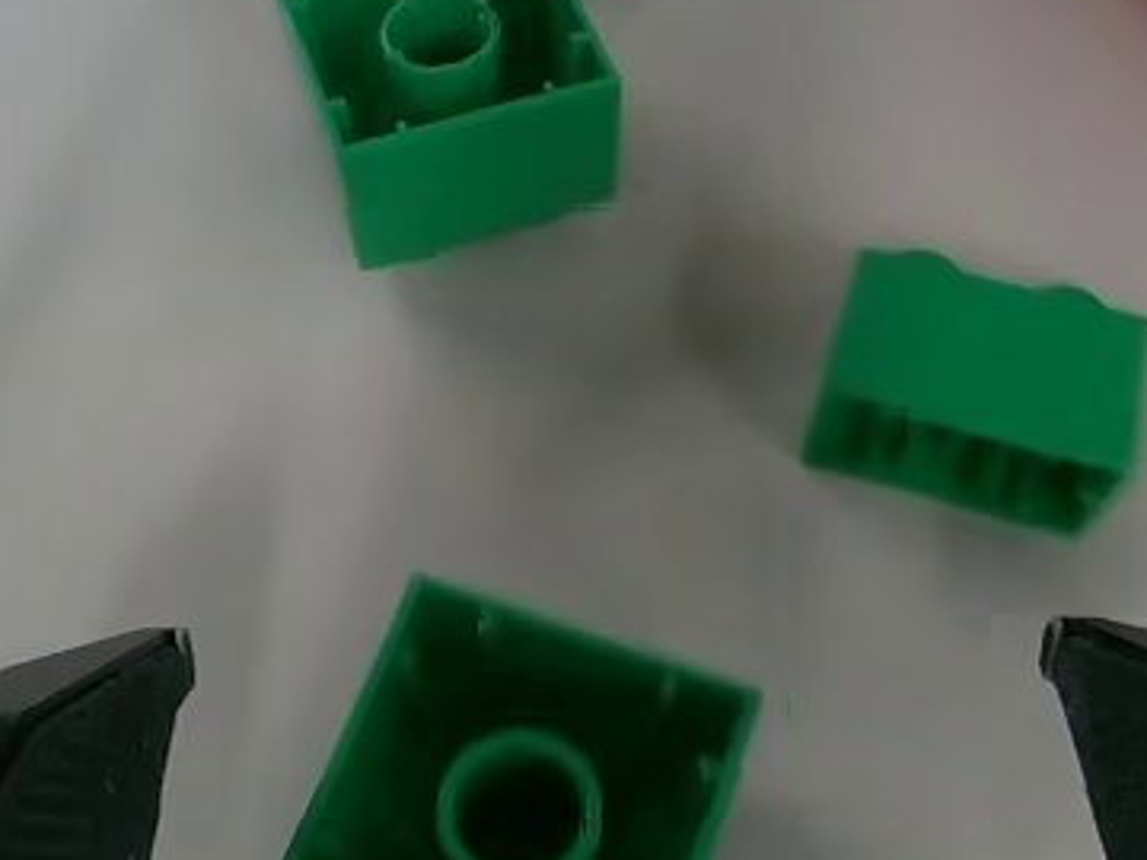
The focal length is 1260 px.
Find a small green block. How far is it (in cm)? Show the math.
Position in the image: (989, 396)
Opposite edges: (837, 347), (1138, 430)
Size in the image = √((1138 − 837)² + (430 − 347)²) = 312 px
True size ≈ 3.1 cm
Distance from the camera = focal length × true size / size in the image = 1260 × 3.1 / 312 = 12.5 cm
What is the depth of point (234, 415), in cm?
14.6
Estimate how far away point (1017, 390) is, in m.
0.126
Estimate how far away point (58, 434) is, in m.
0.145
